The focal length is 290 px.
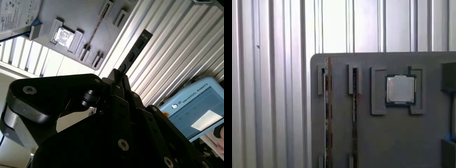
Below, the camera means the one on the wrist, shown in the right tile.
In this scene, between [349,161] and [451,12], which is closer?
[349,161]

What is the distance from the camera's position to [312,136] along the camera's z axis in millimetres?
356

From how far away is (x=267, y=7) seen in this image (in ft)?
1.168

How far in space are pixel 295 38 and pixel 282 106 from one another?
0.088 m

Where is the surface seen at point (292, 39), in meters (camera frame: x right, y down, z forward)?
(-0.064, -0.056, 0.359)

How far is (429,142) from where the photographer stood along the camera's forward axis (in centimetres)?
36.7

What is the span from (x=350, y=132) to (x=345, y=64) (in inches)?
3.29

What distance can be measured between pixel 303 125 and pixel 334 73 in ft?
0.250

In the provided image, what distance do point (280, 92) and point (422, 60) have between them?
17.9 cm

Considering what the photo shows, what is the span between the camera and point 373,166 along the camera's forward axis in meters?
0.361

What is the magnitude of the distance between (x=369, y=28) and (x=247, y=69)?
161 millimetres

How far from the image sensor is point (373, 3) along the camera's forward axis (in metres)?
0.367

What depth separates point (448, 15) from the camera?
37.5 cm

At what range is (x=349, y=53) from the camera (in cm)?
35.9

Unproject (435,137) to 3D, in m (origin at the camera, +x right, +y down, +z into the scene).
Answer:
(0.111, 0.065, 0.367)

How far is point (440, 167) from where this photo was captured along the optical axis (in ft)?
1.208

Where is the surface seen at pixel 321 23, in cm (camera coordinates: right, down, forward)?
(-2.9, -7.5, 36.2)

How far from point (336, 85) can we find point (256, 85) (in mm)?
101

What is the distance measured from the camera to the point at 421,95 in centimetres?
35.5
